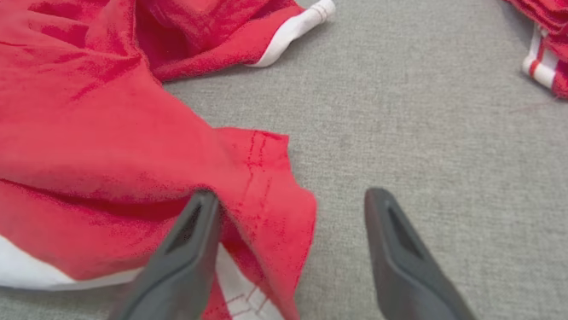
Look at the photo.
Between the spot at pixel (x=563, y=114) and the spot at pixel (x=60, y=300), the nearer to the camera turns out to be the spot at pixel (x=60, y=300).
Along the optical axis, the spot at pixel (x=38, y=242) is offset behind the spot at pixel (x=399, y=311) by 2.9 inches.
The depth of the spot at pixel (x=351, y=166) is 7.6 inches.
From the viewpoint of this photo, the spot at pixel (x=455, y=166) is 7.4 inches away.
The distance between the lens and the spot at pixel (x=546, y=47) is 9.1 inches.
